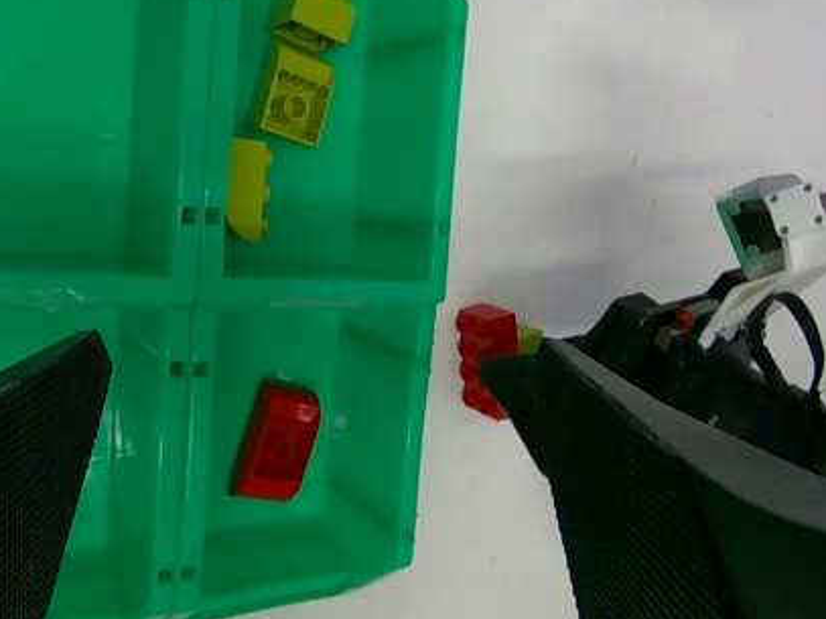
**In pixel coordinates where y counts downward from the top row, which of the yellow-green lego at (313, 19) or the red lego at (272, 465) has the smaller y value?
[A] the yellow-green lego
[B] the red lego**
[A]

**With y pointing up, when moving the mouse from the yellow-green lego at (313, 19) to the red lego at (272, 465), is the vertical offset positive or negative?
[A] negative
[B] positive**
[A]

